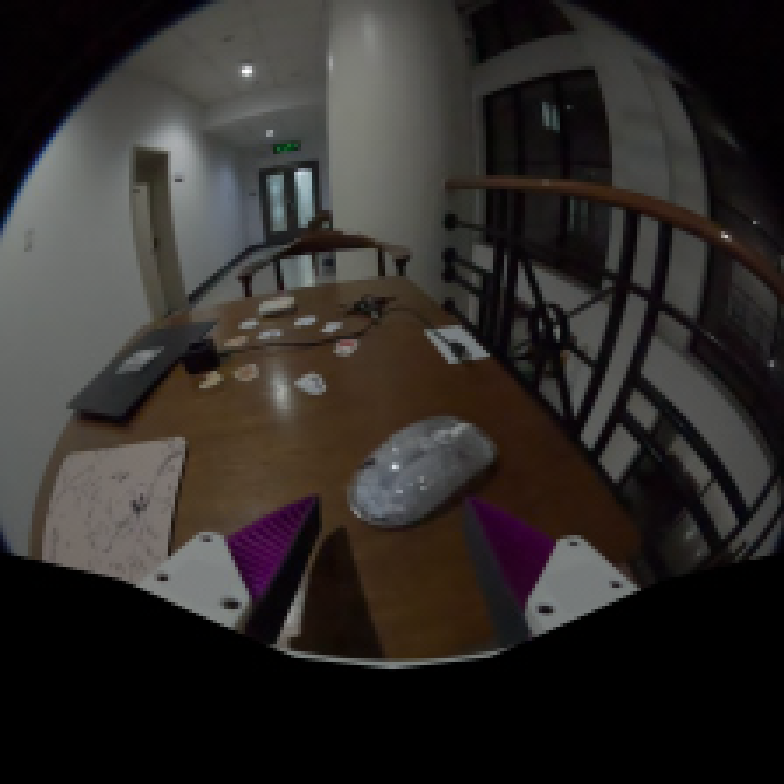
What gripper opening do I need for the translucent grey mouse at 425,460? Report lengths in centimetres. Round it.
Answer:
6 cm
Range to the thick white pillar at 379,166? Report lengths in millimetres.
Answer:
1216 mm
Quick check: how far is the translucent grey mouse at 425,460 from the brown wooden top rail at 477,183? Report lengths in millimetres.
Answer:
1221 mm
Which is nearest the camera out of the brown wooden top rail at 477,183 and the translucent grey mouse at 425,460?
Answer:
the translucent grey mouse
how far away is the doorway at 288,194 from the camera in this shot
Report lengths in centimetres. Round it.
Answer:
544 cm
